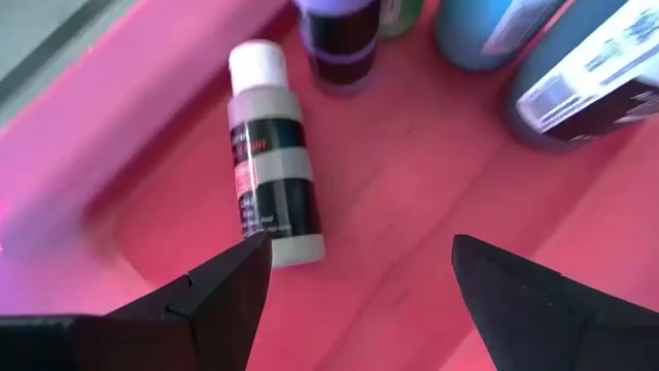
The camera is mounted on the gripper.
Question: With y measured upward from the image's bottom edge, which of the light green bottle near <402, 21> or the grey paint bottle near <271, 155> comes first when sorting by y ascending?
Answer: the grey paint bottle

Question: If a scanner swept across the photo starting from its left edge, which would it reach first, the grey paint bottle near <271, 155> or the light green bottle near <402, 21>?
Answer: the grey paint bottle

Question: If the light green bottle near <402, 21> slid steadily leftward across the picture while the smaller white cap near <257, 60> stayed put, would their side-to-side gap shrink at first?
Answer: yes

